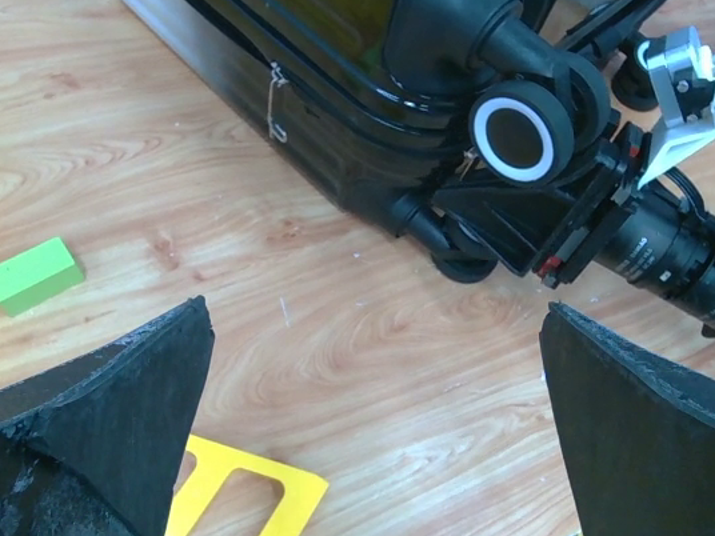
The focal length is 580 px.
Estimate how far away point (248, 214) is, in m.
0.441
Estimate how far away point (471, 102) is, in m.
0.318
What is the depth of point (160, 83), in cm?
48.3
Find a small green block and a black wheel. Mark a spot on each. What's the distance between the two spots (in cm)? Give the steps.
Small green block: at (31, 278), depth ≈ 36.2 cm
Black wheel: at (522, 131), depth ≈ 27.2 cm
Offset in the image plane ≈ 29.8 cm
Depth offset = 36.2 − 27.2 = 9.0 cm
Total distance = √(offset in the image plane² + depth offset²) = √(29.8² + 9.0²) = 31.1 cm
